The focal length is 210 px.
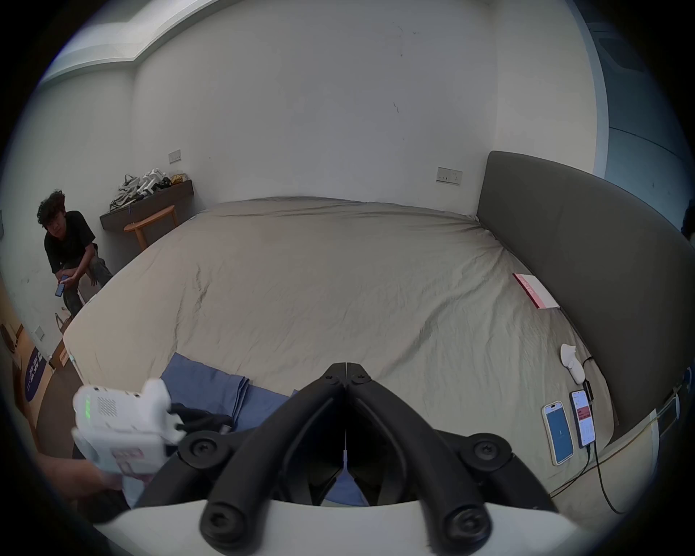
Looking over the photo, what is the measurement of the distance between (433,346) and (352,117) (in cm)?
129.1

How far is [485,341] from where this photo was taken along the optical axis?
42.3cm

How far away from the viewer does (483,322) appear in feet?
1.554

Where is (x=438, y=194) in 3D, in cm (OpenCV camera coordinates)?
(61.5, -56.6, 122.3)

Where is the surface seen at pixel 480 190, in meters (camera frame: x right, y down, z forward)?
(0.914, -0.603, 1.140)

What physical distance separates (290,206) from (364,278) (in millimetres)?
825

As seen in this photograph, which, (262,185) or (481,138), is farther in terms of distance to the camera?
(262,185)

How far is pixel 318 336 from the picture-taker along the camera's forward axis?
43.9 cm

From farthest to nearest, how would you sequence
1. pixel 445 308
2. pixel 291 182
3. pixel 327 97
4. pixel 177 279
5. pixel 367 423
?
pixel 291 182, pixel 327 97, pixel 177 279, pixel 445 308, pixel 367 423

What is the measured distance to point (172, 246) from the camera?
797mm

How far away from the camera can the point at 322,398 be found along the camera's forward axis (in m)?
0.075

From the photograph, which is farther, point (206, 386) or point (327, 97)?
point (327, 97)

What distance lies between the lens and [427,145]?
1054 millimetres

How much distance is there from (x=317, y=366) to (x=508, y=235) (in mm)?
1107

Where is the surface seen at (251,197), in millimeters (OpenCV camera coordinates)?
(-725, -611, 1371)

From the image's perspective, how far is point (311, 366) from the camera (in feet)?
1.245

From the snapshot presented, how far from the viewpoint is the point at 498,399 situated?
0.981 ft

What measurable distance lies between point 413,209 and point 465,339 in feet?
3.300

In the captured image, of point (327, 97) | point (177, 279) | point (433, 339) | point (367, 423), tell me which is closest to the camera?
point (367, 423)

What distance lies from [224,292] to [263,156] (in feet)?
3.664

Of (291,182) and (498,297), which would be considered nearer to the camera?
(498,297)

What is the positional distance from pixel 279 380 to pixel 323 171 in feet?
4.137

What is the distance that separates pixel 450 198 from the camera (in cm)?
122.8
